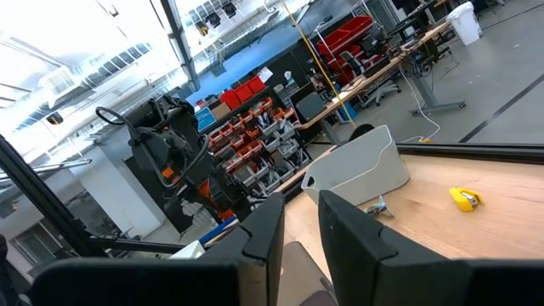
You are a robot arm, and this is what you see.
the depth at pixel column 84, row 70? 3.39 m.
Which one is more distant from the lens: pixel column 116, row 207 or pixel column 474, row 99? Pixel column 116, row 207.
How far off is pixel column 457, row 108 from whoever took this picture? 2.73 m.
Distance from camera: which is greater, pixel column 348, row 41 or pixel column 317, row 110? Pixel column 348, row 41.
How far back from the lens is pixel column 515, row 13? 4.18 m.
